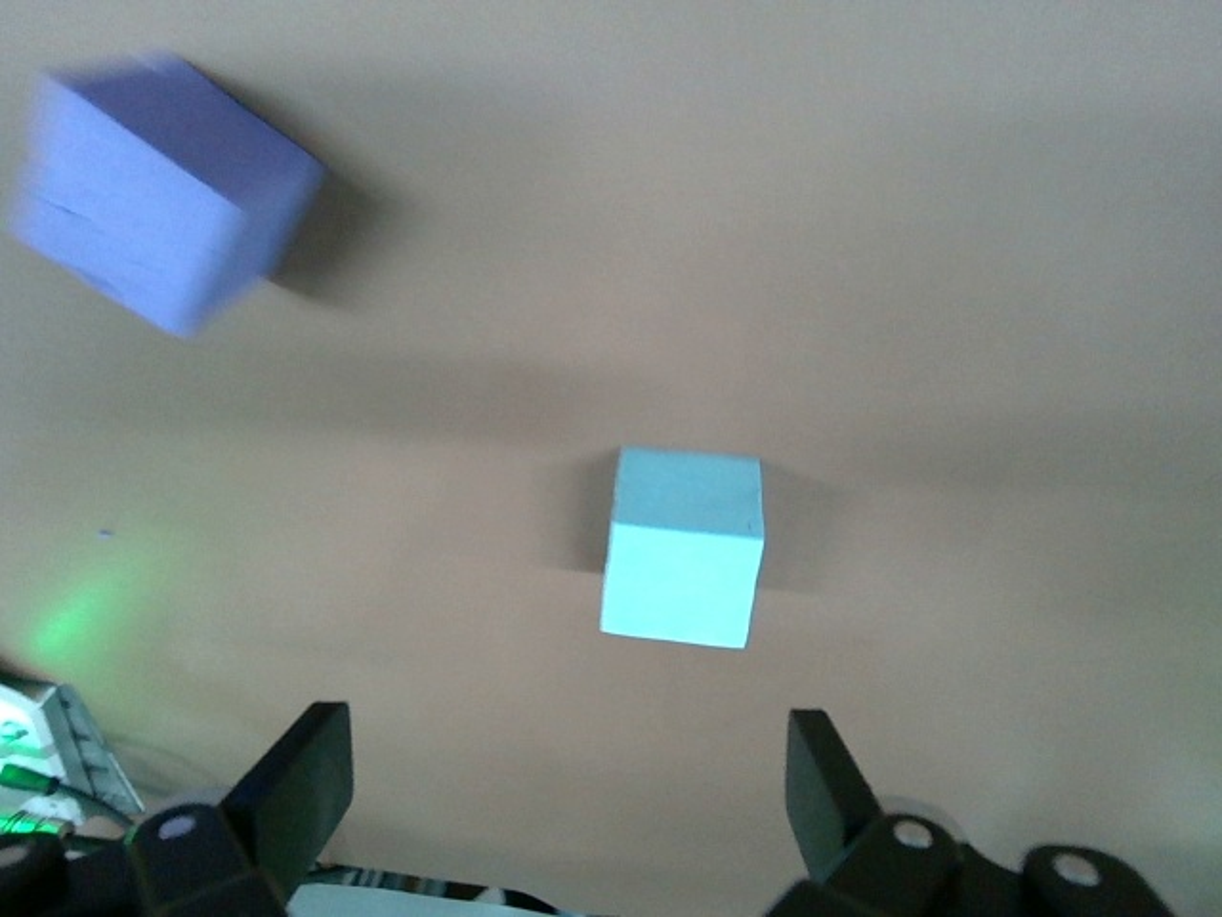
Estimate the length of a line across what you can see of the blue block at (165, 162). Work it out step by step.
Real span: about 8.1 cm
Opposite edges: (88, 283), (215, 85)
Span in the image = sqrt((215 - 88)^2 + (283 - 85)^2) = 235 px
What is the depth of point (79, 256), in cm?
24.2
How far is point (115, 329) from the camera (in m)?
0.325
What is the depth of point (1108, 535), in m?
0.325
